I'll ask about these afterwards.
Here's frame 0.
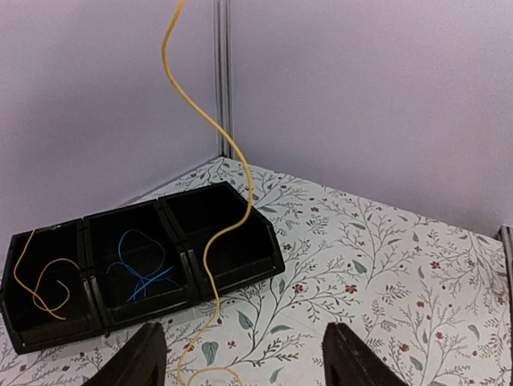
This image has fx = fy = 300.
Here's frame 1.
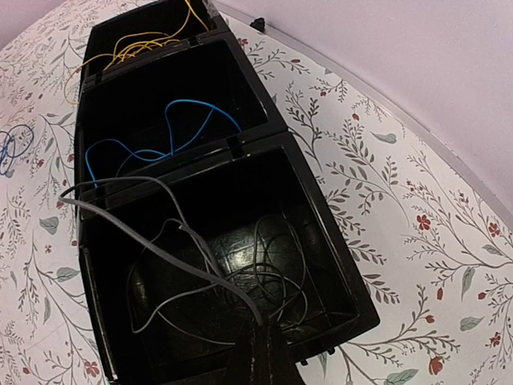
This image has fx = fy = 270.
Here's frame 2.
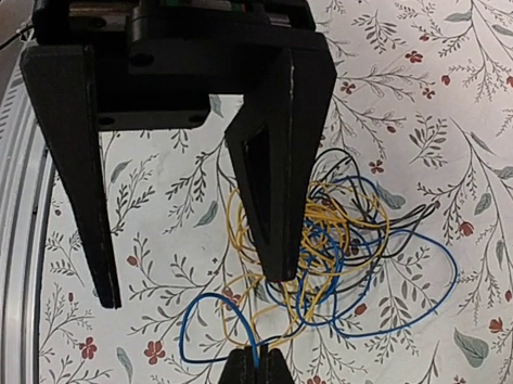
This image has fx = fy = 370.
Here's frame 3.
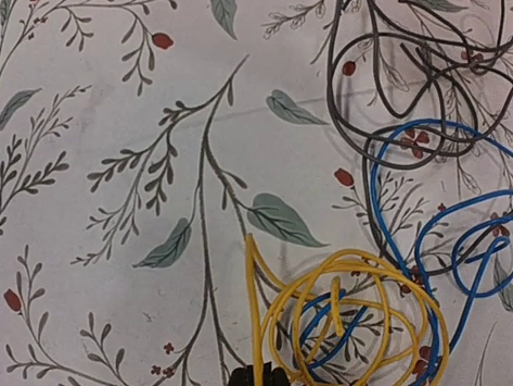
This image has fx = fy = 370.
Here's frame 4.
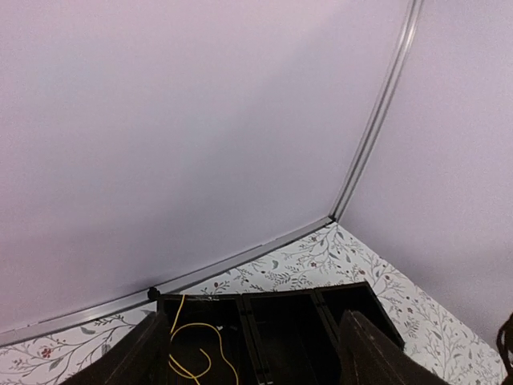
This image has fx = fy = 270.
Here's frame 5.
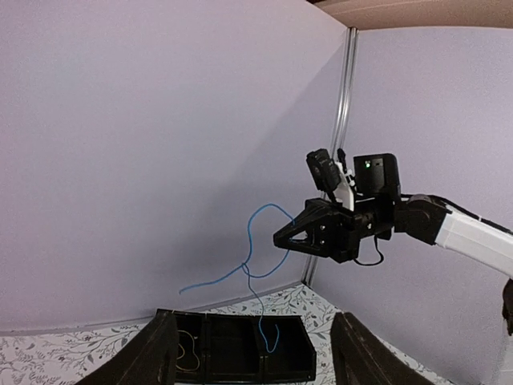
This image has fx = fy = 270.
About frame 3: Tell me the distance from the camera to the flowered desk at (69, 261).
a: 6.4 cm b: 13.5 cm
b: 13.5 cm
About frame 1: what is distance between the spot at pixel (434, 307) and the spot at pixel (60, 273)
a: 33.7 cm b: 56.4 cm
a: 33.7 cm
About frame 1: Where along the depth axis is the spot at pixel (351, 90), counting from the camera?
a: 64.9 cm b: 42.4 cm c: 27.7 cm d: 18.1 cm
c: 27.7 cm
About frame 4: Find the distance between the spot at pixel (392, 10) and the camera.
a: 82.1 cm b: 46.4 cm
b: 46.4 cm
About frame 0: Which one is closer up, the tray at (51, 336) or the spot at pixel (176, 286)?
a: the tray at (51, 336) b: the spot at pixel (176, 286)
a: the tray at (51, 336)
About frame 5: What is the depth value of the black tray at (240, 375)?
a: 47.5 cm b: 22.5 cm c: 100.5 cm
a: 47.5 cm
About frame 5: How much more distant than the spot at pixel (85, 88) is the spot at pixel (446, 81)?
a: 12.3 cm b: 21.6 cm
a: 12.3 cm
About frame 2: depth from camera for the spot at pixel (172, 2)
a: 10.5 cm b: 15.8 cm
a: 10.5 cm
